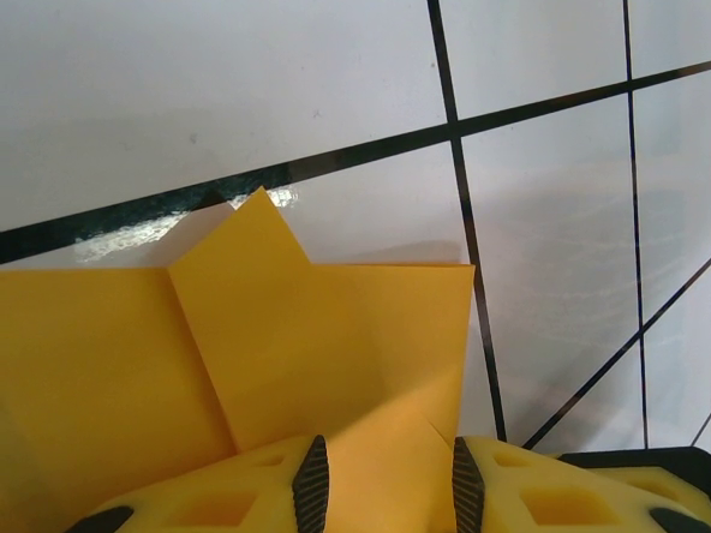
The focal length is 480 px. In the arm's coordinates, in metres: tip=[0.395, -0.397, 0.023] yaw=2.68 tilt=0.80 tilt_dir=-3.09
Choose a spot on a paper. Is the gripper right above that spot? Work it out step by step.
Paper: at (302, 341)
Where the gripper would land: (354, 439)
Error right in the picture: about -0.013 m
Error up in the picture: about 0.024 m
Picture right, in the arm's axes = (cos(yaw), sin(yaw)) = (cos(2.68), sin(2.68)) = (-0.895, 0.445)
Picture up, in the arm's axes = (-sin(yaw), cos(yaw)) = (-0.445, -0.895)
Move = error right * picture right + error up * picture up = -0.013 * (-0.895, 0.445) + 0.024 * (-0.445, -0.895) = (0.001, -0.027) m
Target = tip + move = (0.395, -0.397) + (0.001, -0.027) = (0.396, -0.424) m
Length of the move = sqrt(0.001^2 + (-0.027)^2) = 0.027 m
Lined up (within 0.02 m)? 0.027 >= 0.02, so no
